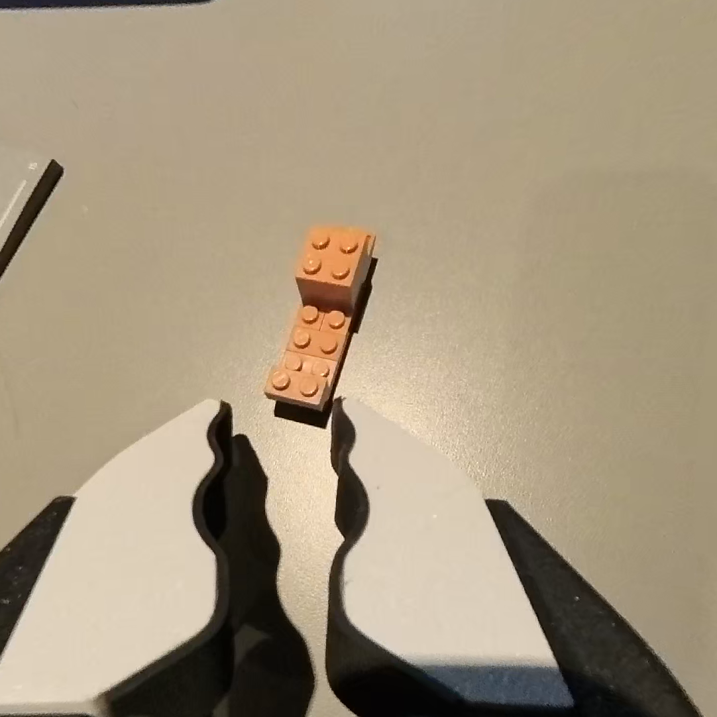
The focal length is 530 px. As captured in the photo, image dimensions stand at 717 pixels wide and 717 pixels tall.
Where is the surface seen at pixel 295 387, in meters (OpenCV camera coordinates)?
(-0.019, 0.009, 0.145)

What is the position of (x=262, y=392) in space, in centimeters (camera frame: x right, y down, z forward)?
(-3.0, 1.2, 15.7)

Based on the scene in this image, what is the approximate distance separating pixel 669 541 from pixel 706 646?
0.02 metres

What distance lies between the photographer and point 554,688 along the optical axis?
0.202ft

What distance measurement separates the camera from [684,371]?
15.4 cm

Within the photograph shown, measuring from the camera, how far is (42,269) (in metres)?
0.18

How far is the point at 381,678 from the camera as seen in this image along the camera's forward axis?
6.2 cm

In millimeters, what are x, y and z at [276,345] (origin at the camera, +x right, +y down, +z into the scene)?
(-27, -2, 164)

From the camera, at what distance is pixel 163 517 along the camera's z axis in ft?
0.27

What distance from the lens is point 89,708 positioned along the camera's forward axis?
2.01 inches

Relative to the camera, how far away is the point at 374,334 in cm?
16.4

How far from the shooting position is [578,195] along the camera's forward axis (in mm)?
180

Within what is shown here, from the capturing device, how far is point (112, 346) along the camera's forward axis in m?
0.17

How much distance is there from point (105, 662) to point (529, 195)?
170 millimetres

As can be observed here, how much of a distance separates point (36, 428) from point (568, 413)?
15.7 cm
